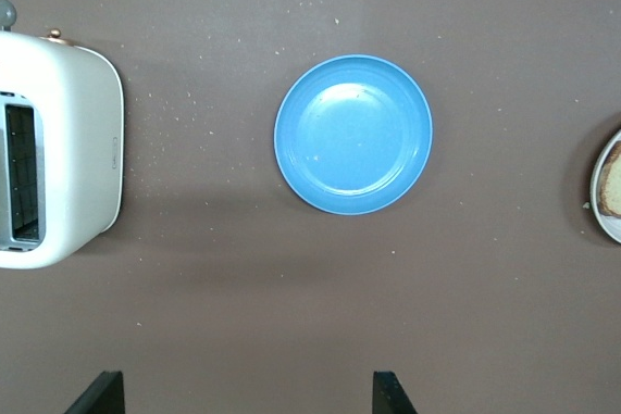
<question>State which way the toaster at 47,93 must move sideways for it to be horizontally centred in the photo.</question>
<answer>Right.</answer>
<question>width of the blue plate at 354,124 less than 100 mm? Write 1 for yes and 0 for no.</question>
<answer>0</answer>
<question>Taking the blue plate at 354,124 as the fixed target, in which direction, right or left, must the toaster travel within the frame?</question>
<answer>Right.</answer>
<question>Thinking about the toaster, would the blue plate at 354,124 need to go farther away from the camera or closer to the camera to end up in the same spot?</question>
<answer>Closer.</answer>
